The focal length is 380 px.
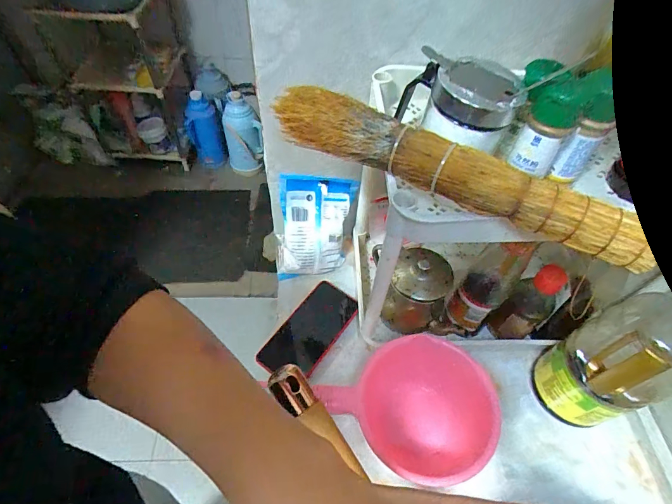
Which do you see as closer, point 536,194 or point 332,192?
point 536,194

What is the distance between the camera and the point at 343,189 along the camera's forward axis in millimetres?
583

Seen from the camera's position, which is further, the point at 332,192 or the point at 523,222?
the point at 332,192

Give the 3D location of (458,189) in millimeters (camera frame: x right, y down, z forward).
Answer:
(92, -47, 285)

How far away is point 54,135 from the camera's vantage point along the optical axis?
64.02 inches

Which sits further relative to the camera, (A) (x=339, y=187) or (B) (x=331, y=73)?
(A) (x=339, y=187)

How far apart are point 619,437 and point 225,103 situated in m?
1.702

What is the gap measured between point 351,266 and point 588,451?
15.97 inches

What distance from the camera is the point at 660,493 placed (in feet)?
1.489

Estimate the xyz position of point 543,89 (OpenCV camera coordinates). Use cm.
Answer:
(16.4, -12.9, 30.1)

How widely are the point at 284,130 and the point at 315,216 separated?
247 millimetres

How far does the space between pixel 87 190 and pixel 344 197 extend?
1.734 m

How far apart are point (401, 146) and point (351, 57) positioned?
0.226m

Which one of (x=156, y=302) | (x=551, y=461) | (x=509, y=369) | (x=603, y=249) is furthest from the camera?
(x=509, y=369)

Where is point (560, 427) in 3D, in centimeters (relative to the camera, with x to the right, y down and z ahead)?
(29.5, 23.1, 49.8)

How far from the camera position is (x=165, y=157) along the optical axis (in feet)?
5.769

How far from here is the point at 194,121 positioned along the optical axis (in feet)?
5.450

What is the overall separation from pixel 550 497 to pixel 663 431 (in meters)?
0.162

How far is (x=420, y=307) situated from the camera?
1.729ft

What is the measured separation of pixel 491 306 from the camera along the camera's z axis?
496 mm

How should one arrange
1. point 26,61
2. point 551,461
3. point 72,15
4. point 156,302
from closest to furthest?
point 156,302, point 551,461, point 72,15, point 26,61

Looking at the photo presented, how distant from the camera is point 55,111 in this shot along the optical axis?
1.530m

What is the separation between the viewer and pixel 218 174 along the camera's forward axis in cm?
185.8
